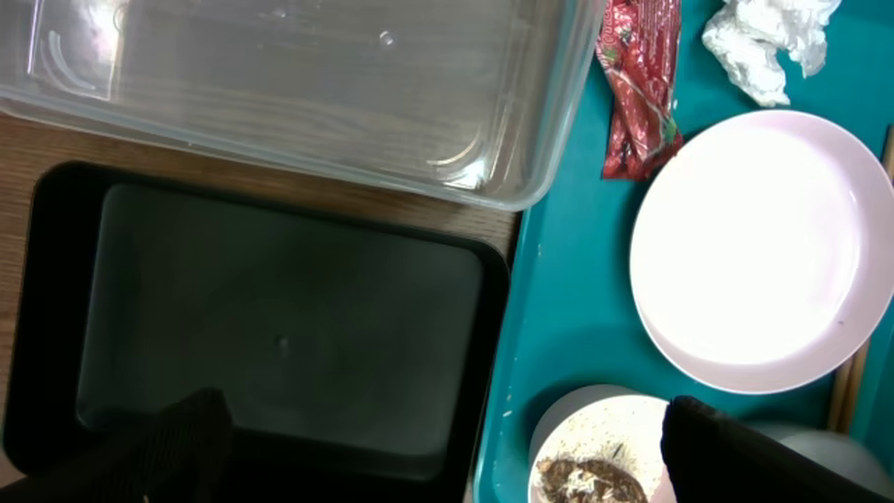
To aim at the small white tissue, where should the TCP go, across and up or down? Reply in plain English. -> The lateral and vertical move bringing the gripper in line with the small white tissue is 18 centimetres right and 8 centimetres up.
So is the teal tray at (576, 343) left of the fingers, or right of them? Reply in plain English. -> The teal tray at (576, 343) is positioned to the gripper's right.
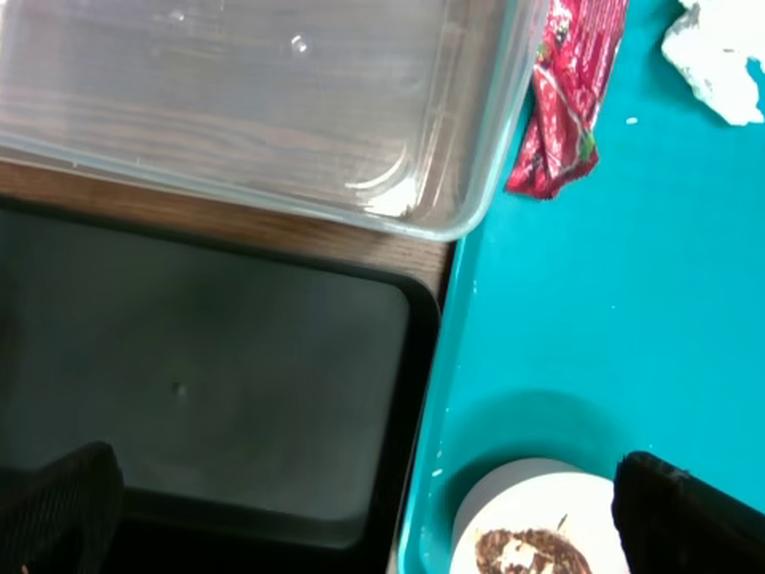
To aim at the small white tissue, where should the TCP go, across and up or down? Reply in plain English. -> The lateral and vertical move bringing the gripper in line with the small white tissue is 19 centimetres right and 8 centimetres up.
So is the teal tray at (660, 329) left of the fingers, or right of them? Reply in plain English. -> The teal tray is positioned to the gripper's right.
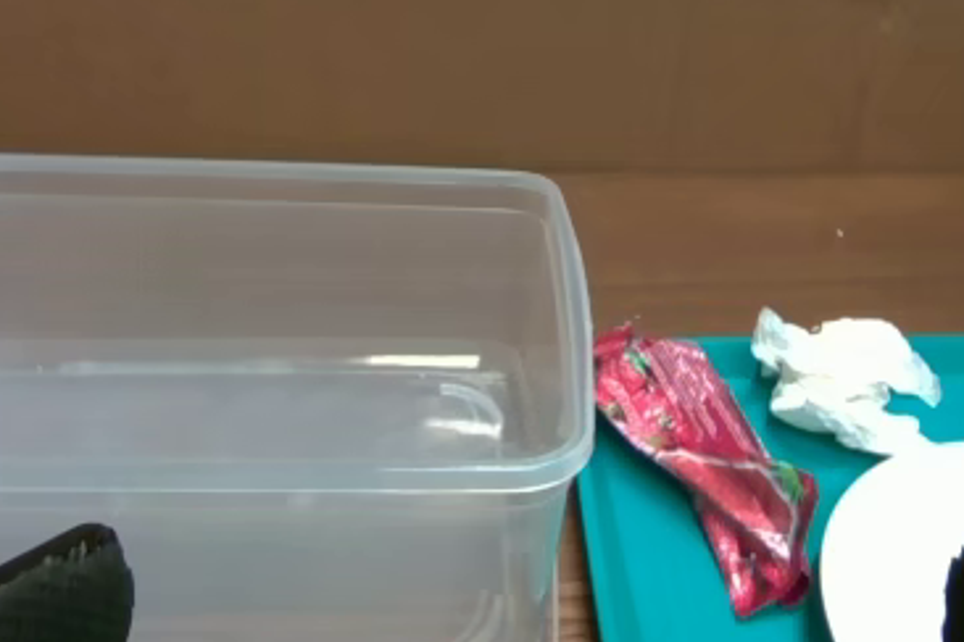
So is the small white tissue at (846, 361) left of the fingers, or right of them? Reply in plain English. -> The small white tissue at (846, 361) is positioned to the gripper's right.
